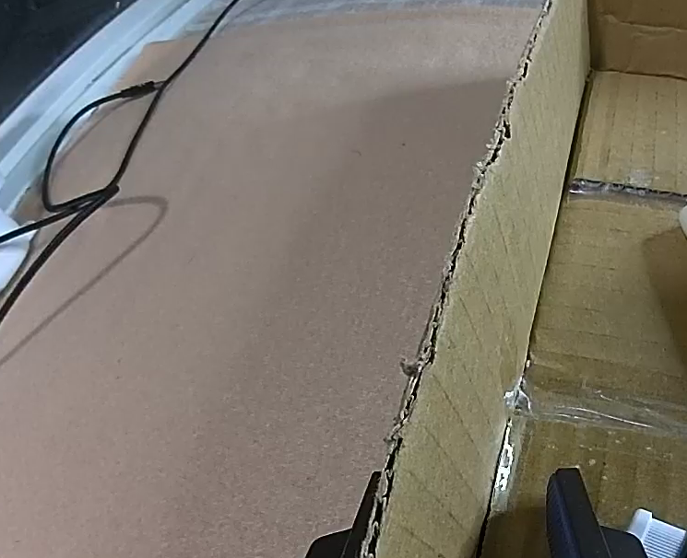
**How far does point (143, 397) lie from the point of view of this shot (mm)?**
185 millimetres.

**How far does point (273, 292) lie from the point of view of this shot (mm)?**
194 millimetres.

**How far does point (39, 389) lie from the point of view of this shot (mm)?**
206 millimetres.

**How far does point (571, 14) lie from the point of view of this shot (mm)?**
171 millimetres.

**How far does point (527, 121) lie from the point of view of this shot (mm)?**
131 millimetres.

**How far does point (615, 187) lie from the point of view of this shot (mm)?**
172 millimetres.

